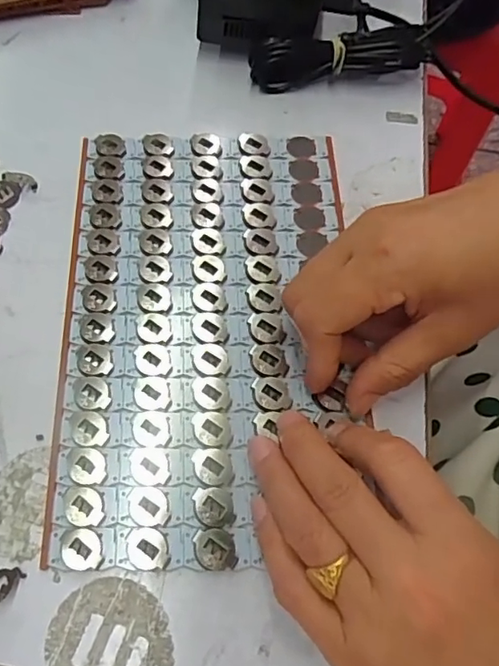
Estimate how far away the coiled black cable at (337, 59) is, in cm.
35.2
